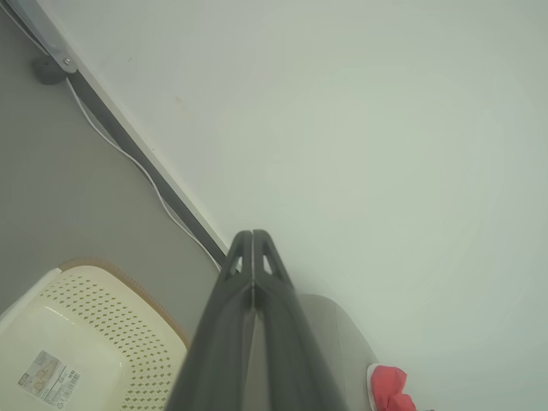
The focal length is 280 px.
Query: How far off is pixel x=112, y=186 from whoever took this picture? Tell me briefly.
Result: Roughly 64.1 cm.
Query: Camera distance of pixel x=131, y=133? Tell me briefly.
Result: The camera is 69.0 cm from pixel x=131, y=133.
Query: Pixel x=441, y=100 or pixel x=403, y=333: which one is nearer the camera? Tell me briefly.
Result: Pixel x=441, y=100 is in front.
Query: Find the real distance, not the image one, between pixel x=112, y=186 and pixel x=218, y=162. Tell me briefly.
Result: The distance is about 26.2 cm.
